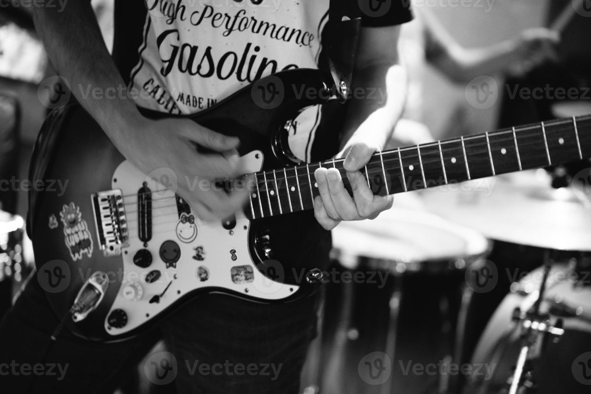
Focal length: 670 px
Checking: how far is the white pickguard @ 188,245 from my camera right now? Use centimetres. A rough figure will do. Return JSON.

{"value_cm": 87}

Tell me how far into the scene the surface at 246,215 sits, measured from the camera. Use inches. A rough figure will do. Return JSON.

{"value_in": 33}

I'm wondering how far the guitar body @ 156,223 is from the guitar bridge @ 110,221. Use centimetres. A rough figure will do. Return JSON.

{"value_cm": 6}

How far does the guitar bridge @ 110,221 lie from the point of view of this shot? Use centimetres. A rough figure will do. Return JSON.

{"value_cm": 89}

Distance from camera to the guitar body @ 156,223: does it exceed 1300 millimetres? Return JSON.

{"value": false}

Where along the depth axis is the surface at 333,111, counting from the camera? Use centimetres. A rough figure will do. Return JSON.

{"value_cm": 90}

